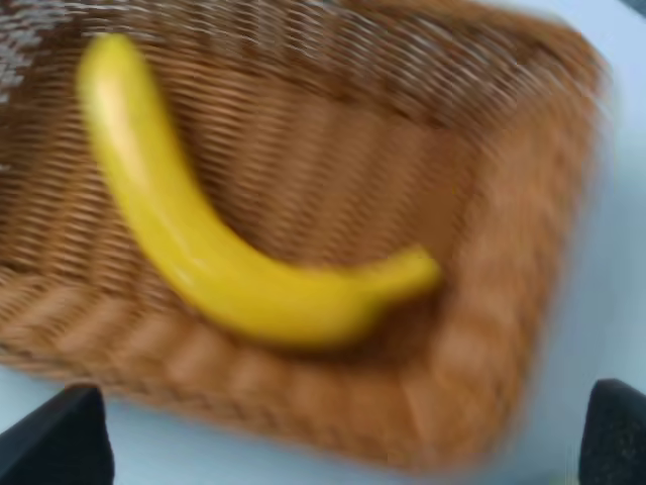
the banana at (231, 274) z-depth (inches): 10.6
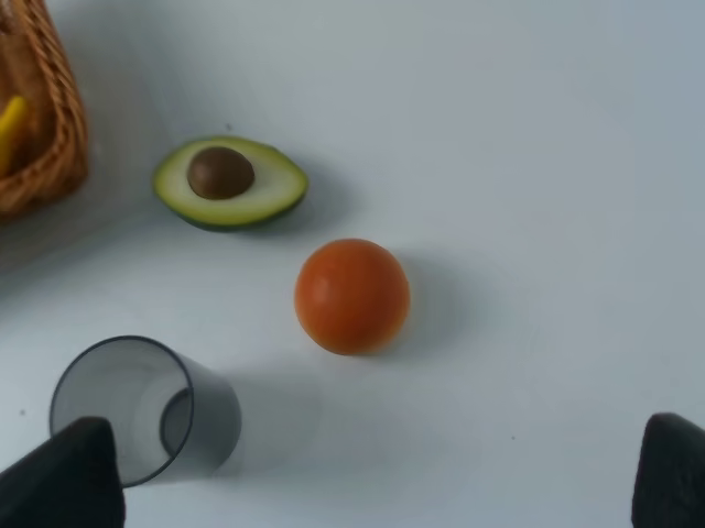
the round orange-red fruit at (353, 296) z-depth (inches): 14.2
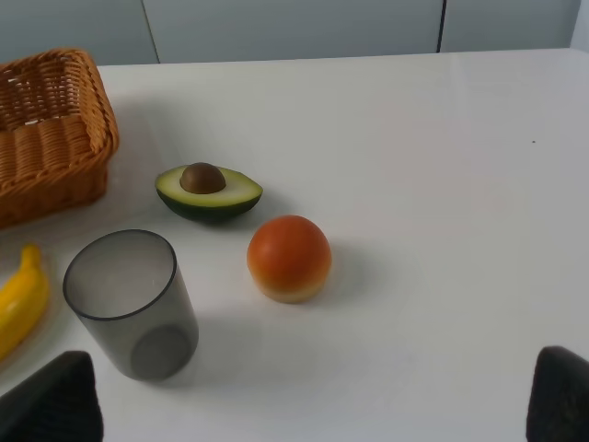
the banana at (20, 297) z-depth (inches): 16.6
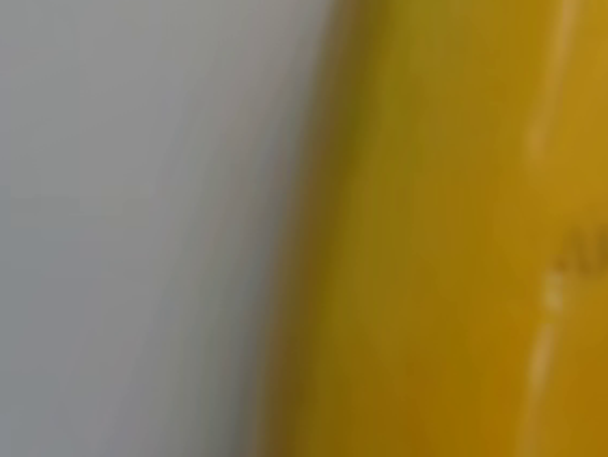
the surface at (87, 149) z-depth (inches): 4.9
